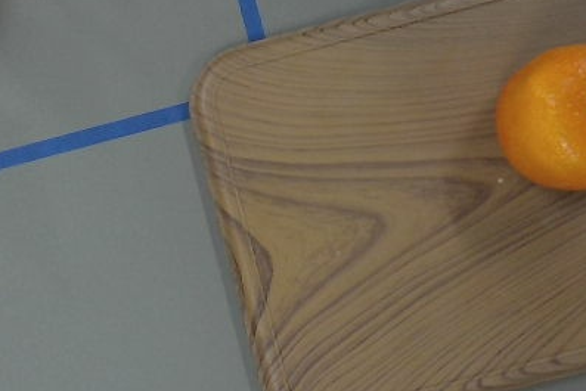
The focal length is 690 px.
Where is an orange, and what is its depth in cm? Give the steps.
Pixel: (579, 115)
Edge pixels: (578, 45), (578, 189)
Size in the image = 189 - 45 = 144 px
Physical size: about 7.0 cm
Distance from the camera = focal length * physical size / size in the image = 690 * 7.0 / 144 = 33.5 cm
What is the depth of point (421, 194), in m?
0.369
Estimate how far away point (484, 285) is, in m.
0.364
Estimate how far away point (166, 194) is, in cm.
38.8
